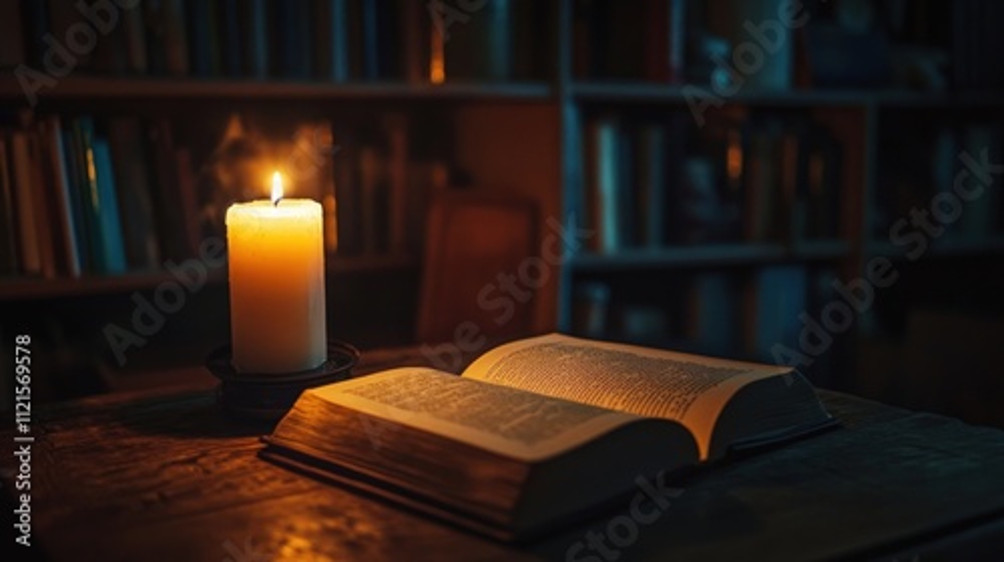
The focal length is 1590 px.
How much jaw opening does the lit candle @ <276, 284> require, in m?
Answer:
0.063 m
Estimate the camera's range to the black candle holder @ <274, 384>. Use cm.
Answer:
111.0 cm
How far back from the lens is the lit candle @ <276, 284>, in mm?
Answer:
1115 mm
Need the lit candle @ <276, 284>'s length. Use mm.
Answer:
139 mm
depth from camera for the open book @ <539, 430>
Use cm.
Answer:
97.7 cm
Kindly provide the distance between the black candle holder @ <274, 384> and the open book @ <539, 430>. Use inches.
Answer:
8.9 in
